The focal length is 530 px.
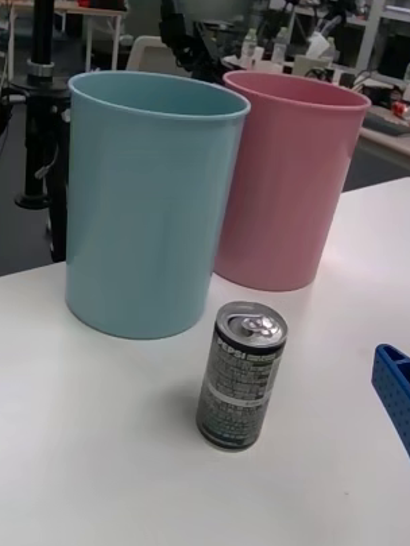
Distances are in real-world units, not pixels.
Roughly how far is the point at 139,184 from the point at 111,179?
0.96 inches

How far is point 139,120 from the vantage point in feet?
1.300

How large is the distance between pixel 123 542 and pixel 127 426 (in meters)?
0.095

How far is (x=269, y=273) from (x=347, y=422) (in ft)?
0.665

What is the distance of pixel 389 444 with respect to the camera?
445 millimetres

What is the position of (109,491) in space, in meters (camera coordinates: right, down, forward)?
(-0.064, 0.145, 0.368)

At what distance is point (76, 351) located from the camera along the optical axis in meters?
0.487

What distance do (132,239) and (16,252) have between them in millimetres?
2029

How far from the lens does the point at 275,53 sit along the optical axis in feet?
9.380

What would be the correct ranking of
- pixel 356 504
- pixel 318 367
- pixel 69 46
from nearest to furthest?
pixel 356 504, pixel 318 367, pixel 69 46

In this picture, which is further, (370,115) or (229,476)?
(370,115)

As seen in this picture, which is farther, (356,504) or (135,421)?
(135,421)

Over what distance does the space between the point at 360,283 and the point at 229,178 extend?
281 mm

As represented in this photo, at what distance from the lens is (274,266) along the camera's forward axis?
610 millimetres

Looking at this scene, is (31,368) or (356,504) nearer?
(356,504)

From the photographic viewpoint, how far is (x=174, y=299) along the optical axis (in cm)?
50.3

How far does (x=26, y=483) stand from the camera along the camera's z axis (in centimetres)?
36.3

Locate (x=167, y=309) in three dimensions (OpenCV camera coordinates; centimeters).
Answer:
(-3.5, 3.3, 50.5)

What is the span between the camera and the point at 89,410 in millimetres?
428

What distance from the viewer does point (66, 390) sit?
1.452 ft

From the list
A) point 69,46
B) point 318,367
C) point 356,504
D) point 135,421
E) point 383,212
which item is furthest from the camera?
point 69,46

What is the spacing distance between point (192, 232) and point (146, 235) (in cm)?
4.2

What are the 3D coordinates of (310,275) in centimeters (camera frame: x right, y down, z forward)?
(12.7, 0.2, 65.0)
